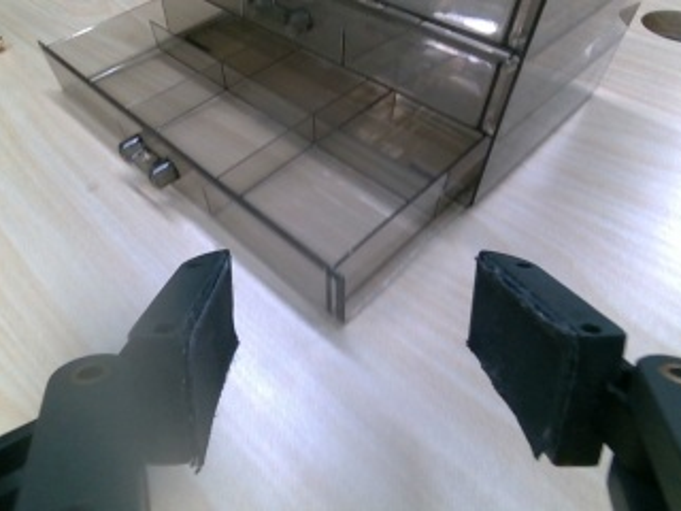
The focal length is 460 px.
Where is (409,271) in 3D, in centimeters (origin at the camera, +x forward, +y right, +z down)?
(18.3, 2.7, 0.6)

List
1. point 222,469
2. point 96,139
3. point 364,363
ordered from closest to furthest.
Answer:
1. point 222,469
2. point 364,363
3. point 96,139

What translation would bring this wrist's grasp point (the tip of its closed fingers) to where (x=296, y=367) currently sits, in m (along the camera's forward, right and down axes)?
(0.043, -0.017, 0.029)

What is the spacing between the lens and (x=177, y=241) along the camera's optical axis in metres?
0.189

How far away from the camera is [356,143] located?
232 millimetres

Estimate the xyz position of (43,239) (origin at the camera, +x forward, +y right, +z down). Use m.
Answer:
(0.186, -0.125, -0.007)

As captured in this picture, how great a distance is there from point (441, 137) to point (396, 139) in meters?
0.042

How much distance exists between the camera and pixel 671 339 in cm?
16.9

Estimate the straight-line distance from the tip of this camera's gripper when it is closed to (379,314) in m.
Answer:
0.061

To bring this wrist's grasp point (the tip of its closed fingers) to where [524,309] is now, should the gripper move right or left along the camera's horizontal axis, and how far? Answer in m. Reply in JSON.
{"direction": "right", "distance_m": 0.030}

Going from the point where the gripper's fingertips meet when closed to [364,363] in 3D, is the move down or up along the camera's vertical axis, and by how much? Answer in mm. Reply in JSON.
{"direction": "down", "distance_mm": 28}

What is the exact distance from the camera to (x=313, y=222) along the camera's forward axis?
19.8cm

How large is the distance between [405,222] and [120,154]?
0.432 ft

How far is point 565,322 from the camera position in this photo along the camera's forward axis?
74 millimetres

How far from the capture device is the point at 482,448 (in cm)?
14.2

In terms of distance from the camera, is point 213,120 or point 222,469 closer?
point 222,469

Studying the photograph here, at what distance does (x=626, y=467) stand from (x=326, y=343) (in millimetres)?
104

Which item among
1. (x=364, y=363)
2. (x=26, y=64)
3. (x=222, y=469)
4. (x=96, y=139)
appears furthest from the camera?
(x=26, y=64)

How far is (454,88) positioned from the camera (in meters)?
0.179

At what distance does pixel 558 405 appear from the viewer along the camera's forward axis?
74 mm

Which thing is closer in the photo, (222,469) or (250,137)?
(222,469)

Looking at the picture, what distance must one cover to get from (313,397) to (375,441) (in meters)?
0.024

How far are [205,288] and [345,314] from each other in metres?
0.090

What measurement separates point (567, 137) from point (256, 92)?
0.166 m

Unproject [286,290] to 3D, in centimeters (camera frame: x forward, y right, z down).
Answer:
(17.6, -2.1, 1.3)

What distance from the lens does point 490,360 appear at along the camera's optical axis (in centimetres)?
9.7

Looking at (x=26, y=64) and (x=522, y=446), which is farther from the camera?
(x=26, y=64)
